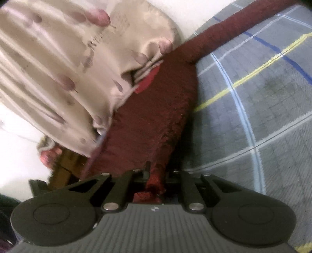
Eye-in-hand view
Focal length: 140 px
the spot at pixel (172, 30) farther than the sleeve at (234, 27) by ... 219 millimeters
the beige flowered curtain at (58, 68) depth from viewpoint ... 614 millimeters
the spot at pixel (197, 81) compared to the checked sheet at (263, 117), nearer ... the checked sheet at (263, 117)
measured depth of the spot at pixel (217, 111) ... 193 millimeters
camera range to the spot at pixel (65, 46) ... 574 millimeters
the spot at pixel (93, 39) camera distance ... 468 millimeters
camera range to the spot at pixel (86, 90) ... 721 millimeters
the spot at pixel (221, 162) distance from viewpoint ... 145 millimeters
